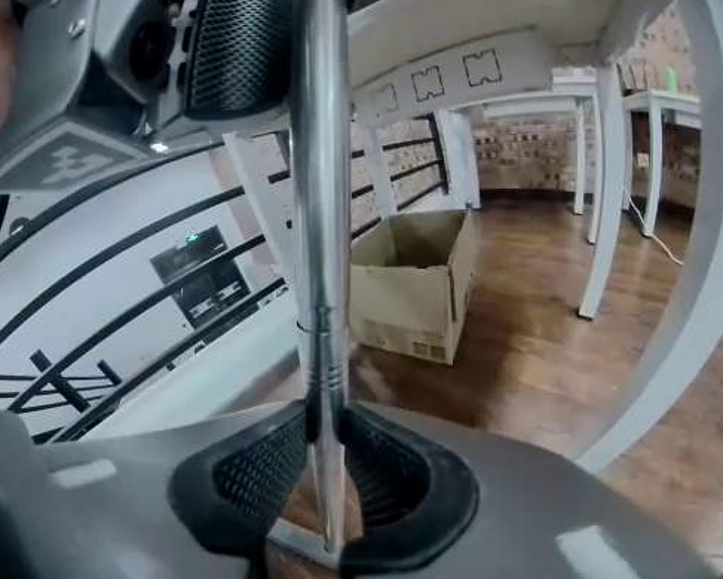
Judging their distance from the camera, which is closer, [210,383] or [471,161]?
[210,383]

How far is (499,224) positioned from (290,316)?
125.0 cm

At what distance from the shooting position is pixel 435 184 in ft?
5.38

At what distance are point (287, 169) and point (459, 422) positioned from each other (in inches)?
35.43

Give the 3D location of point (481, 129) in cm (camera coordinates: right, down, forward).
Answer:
(92.7, -117.8, 141.4)

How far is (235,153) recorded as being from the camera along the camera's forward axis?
0.41 metres

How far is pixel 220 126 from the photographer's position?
0.254 feet

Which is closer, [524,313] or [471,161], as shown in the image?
[524,313]

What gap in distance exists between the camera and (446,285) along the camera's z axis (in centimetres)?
42.5

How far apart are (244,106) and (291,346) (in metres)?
0.78

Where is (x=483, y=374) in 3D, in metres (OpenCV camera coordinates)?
(0.304, 0.206, 0.510)

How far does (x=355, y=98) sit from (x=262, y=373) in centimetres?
89.9

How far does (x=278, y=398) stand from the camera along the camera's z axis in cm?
58.6

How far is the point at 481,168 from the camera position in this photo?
157.1 cm

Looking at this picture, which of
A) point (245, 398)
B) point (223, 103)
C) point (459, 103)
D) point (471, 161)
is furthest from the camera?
point (471, 161)

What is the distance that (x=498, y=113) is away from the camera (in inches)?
32.51

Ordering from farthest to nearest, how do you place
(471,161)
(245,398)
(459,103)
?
(471,161)
(245,398)
(459,103)

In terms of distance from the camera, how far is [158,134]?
0.06m

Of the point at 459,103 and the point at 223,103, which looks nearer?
the point at 223,103

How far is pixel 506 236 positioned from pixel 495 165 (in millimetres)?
836

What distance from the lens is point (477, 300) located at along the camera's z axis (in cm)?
74.3

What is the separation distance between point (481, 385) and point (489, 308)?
29.6 centimetres

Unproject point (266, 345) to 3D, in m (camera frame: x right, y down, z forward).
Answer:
(-0.318, 0.189, 0.700)
